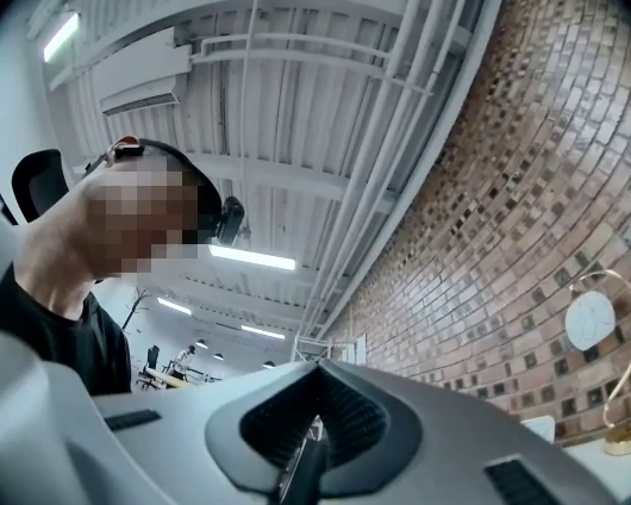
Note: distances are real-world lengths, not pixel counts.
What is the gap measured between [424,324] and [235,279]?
3838 millimetres

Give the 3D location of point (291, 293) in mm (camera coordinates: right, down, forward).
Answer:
(-554, 924, 3963)

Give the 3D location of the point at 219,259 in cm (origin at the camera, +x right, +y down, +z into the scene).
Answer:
(-178.1, 10.2, 312.8)

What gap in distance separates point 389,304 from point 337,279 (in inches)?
50.03

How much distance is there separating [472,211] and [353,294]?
6.476 feet

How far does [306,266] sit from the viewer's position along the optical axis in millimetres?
3208

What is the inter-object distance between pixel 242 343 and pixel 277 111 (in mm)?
5303

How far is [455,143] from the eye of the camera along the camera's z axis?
910mm

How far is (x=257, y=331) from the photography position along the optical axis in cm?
447.6

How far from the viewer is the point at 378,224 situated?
88.18 inches

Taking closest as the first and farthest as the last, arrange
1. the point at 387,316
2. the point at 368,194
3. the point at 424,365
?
the point at 424,365
the point at 387,316
the point at 368,194

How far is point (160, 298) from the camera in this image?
436.7 cm

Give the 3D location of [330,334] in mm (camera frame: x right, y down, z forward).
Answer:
(289, 1595, 3294)

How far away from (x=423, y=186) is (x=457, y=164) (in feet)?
1.276

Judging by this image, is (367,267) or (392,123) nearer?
(392,123)

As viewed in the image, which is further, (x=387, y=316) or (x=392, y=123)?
(x=387, y=316)

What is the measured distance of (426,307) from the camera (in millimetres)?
931

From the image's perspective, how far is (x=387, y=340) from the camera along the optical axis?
4.104ft

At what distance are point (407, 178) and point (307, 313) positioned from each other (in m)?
3.108

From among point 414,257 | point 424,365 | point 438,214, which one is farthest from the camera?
point 414,257

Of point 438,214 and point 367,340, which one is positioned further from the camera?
point 367,340

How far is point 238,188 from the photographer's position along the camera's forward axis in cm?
223.2

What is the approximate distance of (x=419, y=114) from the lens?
3.411ft
